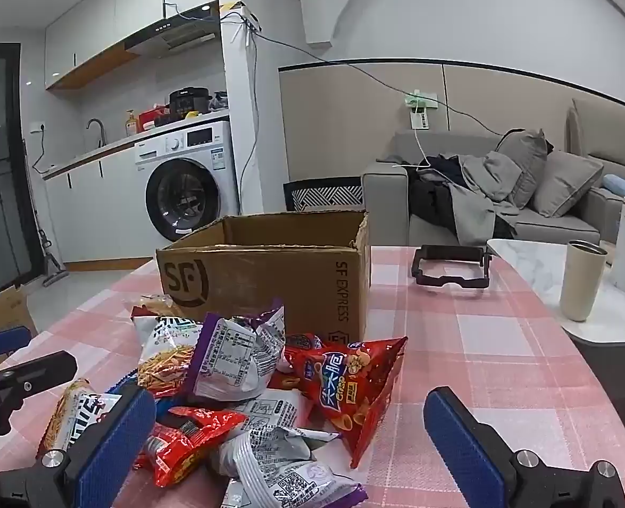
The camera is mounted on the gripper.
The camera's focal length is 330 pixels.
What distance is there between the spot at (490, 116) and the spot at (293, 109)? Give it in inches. My estimate is 55.8in.
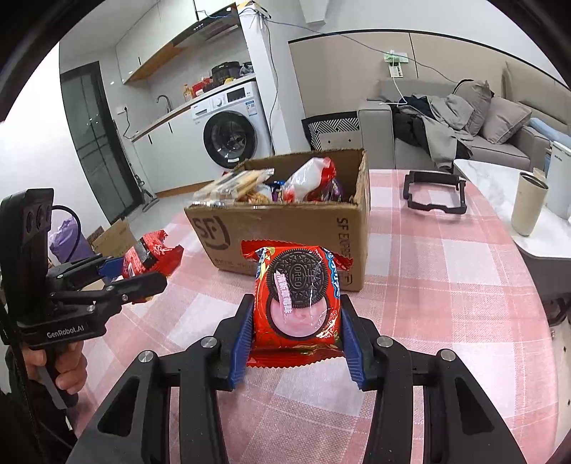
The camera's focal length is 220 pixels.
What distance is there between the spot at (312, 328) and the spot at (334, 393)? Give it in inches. My estimate is 4.8in.
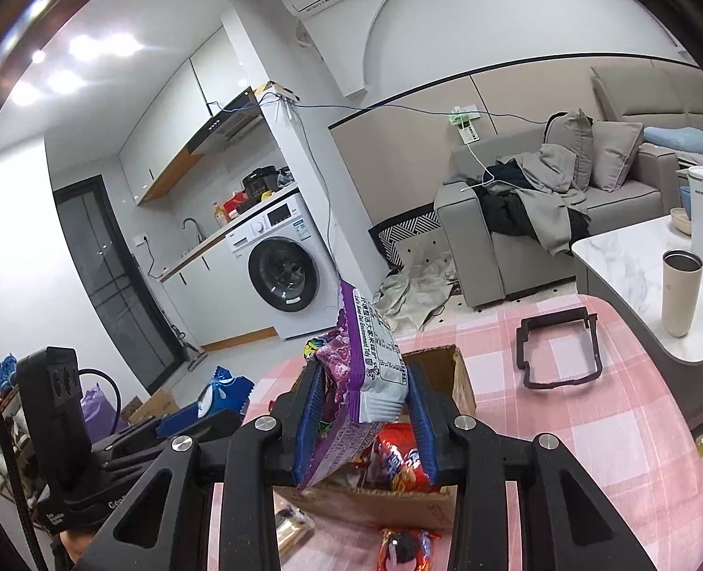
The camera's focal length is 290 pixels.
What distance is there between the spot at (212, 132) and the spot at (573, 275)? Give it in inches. My estimate is 105.2in.
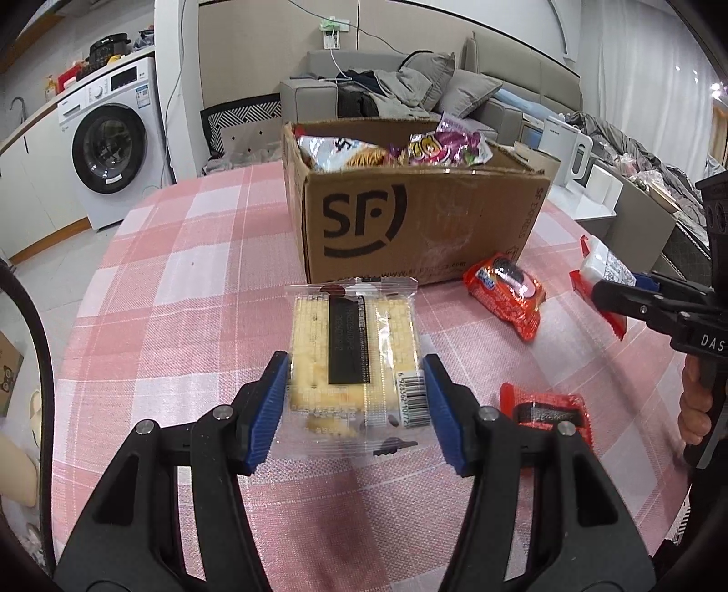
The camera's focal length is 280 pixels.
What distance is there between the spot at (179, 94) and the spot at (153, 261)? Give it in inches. My estimate is 65.7in.
